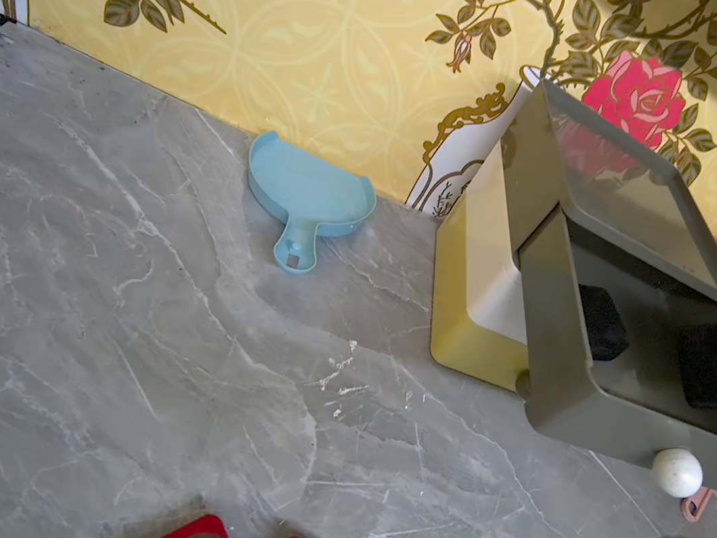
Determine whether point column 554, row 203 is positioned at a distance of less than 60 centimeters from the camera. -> Yes.
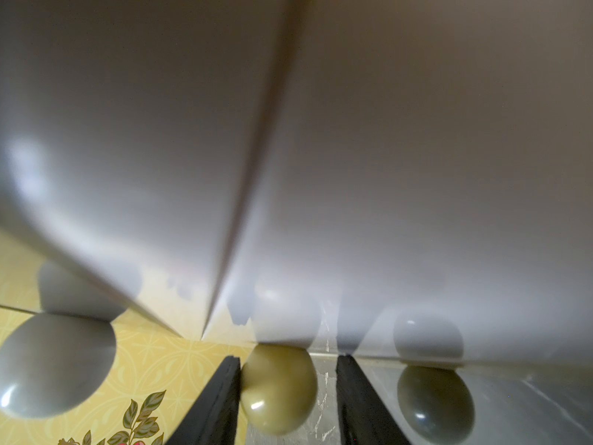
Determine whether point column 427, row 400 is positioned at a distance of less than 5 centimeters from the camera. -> No.
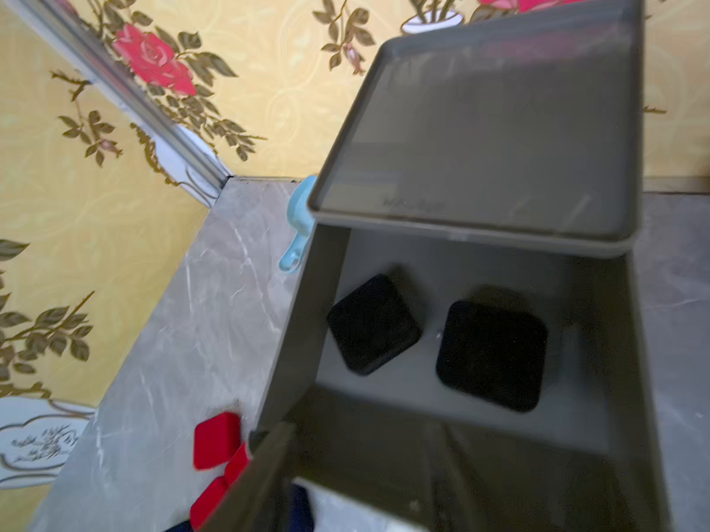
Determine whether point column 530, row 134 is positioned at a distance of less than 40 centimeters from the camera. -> Yes.
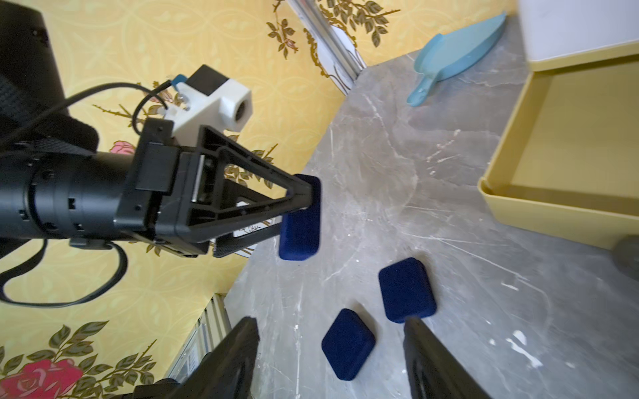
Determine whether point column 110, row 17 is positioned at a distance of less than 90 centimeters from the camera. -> Yes.
